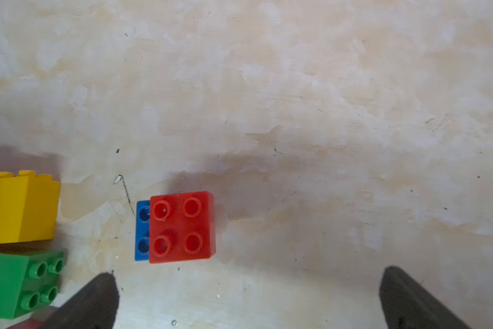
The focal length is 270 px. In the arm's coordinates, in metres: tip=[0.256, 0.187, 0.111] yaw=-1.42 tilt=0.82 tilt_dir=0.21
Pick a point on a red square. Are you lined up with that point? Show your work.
Red square: at (181, 226)
Going straight down, the gripper lands at: (259, 263)
Offset right in the picture ≈ -0.039 m
Offset up in the picture ≈ 0.020 m
Picture right, in the arm's axes = (cos(yaw), sin(yaw)) = (cos(-1.42), sin(-1.42)) = (0.150, -0.989)
Picture up, in the arm's axes = (-sin(yaw), cos(yaw)) = (0.989, 0.150)
Move = offset right · picture right + offset up · picture up = -0.039 · (0.150, -0.989) + 0.020 · (0.989, 0.150) = (0.014, 0.042) m
Target = tip + move = (0.256, 0.187) + (0.014, 0.042) = (0.270, 0.229) m
Length of the move = √(0.014² + 0.042²) = 0.044 m
Lined up (within 0.02 m)? 0.044 ≥ 0.02, so no
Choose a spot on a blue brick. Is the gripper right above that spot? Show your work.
Blue brick: at (142, 230)
Going straight down, the gripper lands at: (259, 263)
Offset right in the picture ≈ -0.068 m
Offset up in the picture ≈ 0.018 m
Picture right, in the arm's axes = (cos(yaw), sin(yaw)) = (cos(-1.42), sin(-1.42)) = (0.150, -0.989)
Picture up, in the arm's axes = (-sin(yaw), cos(yaw)) = (0.989, 0.150)
Move = offset right · picture right + offset up · picture up = -0.068 · (0.150, -0.989) + 0.018 · (0.989, 0.150) = (0.008, 0.070) m
Target = tip + move = (0.256, 0.187) + (0.008, 0.070) = (0.264, 0.257) m
Length of the move = √(0.008² + 0.070²) = 0.070 m
Lined up (within 0.02 m)? 0.070 ≥ 0.02, so no
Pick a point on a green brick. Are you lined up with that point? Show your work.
Green brick: at (7, 285)
Going straight down, the gripper lands at: (259, 263)
Offset right in the picture ≈ -0.148 m
Offset up in the picture ≈ -0.011 m
Picture right, in the arm's axes = (cos(yaw), sin(yaw)) = (cos(-1.42), sin(-1.42)) = (0.150, -0.989)
Picture up, in the arm's axes = (-sin(yaw), cos(yaw)) = (0.989, 0.150)
Move = offset right · picture right + offset up · picture up = -0.148 · (0.150, -0.989) + (-0.011) · (0.989, 0.150) = (-0.033, 0.145) m
Target = tip + move = (0.256, 0.187) + (-0.033, 0.145) = (0.223, 0.332) m
Length of the move = √((-0.033)² + 0.145²) = 0.149 m
Lined up (within 0.02 m)? 0.149 ≥ 0.02, so no
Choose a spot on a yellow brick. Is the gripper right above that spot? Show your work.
Yellow brick: at (13, 208)
Going straight down, the gripper lands at: (259, 263)
Offset right in the picture ≈ -0.156 m
Offset up in the picture ≈ 0.030 m
Picture right, in the arm's axes = (cos(yaw), sin(yaw)) = (cos(-1.42), sin(-1.42)) = (0.150, -0.989)
Picture up, in the arm's axes = (-sin(yaw), cos(yaw)) = (0.989, 0.150)
Move = offset right · picture right + offset up · picture up = -0.156 · (0.150, -0.989) + 0.030 · (0.989, 0.150) = (0.006, 0.159) m
Target = tip + move = (0.256, 0.187) + (0.006, 0.159) = (0.262, 0.346) m
Length of the move = √(0.006² + 0.159²) = 0.159 m
Lined up (within 0.02 m)? 0.159 ≥ 0.02, so no
